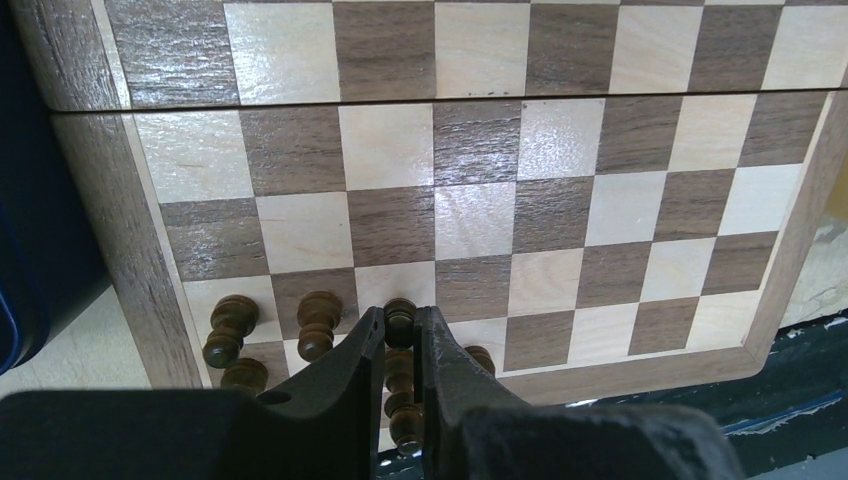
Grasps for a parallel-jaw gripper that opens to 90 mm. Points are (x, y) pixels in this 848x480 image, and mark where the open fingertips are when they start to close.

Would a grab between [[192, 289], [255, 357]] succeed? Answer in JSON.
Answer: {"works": true}

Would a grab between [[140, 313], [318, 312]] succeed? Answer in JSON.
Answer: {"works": false, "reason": "blocked"}

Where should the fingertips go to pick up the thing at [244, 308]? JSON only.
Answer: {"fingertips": [[206, 278], [257, 358]]}

